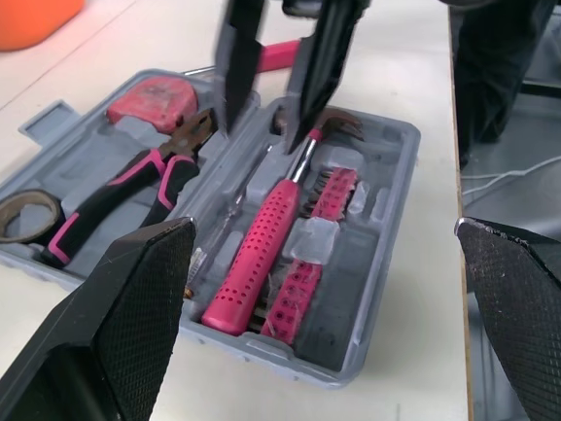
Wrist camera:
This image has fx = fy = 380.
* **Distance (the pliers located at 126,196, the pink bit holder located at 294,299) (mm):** 132
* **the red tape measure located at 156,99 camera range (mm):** 303
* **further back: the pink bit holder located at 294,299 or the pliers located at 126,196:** pliers
